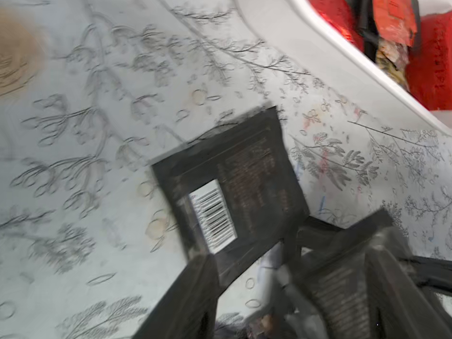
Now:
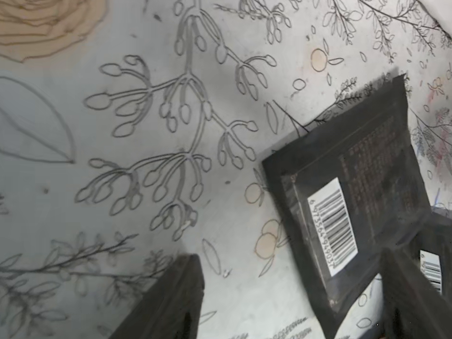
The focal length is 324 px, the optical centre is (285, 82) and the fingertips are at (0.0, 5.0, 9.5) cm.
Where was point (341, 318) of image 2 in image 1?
[222, 290]
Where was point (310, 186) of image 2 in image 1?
[192, 185]
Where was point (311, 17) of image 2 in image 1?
[192, 69]
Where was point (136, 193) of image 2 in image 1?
[53, 183]
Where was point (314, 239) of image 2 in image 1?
[196, 226]
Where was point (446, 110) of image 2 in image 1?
[325, 134]
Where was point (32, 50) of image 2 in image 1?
out of view
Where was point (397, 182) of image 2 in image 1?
[273, 186]
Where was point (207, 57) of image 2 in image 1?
[109, 96]
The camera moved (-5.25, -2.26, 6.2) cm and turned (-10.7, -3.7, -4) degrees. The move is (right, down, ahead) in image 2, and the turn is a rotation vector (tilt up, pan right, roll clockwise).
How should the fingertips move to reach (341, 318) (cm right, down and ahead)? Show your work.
In image 1: (222, 290)
Lens distortion: small
Corrected for the turn = (222, 290) rotated by (10.7, 3.7, 4) degrees = (237, 208)
Disparity in y = 208 - 318 = -110 px
Pixels from centre = 208 - 82 = 126 px
Depth = (focal length * move down - pixels from centre * move ahead) / disparity = (324 * (-2.26) - 126 * 6.2) / (-110) = (-732.24 - 781.2) / (-110) = -1513.44 / (-110) = 13.8 cm
Right of the camera ~ 2.4 cm
Down from the camera ~ 9.5 cm
From the fingertips = (right, down, depth) - fingertips = (2.4, 9.5, 13.8) - (0.0, 5.0, 9.5) = (2.4, 4.5, 4.3) cm
Between the fingers? no
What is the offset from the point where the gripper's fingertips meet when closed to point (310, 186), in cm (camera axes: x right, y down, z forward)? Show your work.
In image 1: (192, 185)
Lens distortion: small
Corrected for the turn = (192, 185) rotated by (10.7, 3.7, 4) degrees = (213, 115)
Disparity in x = 213 - 310 = -97 px
Pixels from centre = 213 - 285 = -72 px
Depth = (focal length * move right - pixels from centre * move ahead) / disparity = (324 * (-5.25) - (-72) * 6.2) / (-97) = (-1701 - (-446.4)) / (-97) = -1254.6 / (-97) = 12.9 cm
Right of the camera ~ 1.0 cm
Down from the camera ~ 3.9 cm
From the fingertips = (right, down, depth) - fingertips = (1.0, 3.9, 12.9) - (0.0, 5.0, 9.5) = (1.0, -1.1, 3.4) cm
Between the fingers? no
